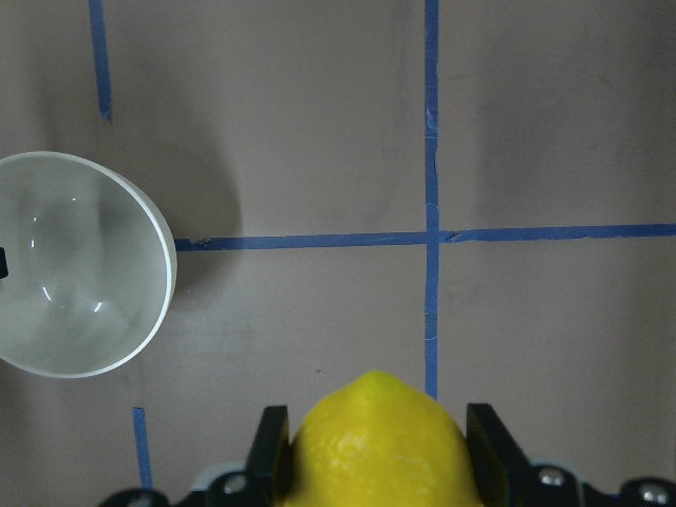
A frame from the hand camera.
distance camera the spot at pixel <362, 255>
Answer in metres.
Answer: 0.388
need distance the spot at pixel <322, 90> to the spot at pixel <333, 130>
Answer in metres.
Answer: 0.030
Let me know the depth of the spot at pixel <483, 199>. Answer in metres.
Answer: 0.380
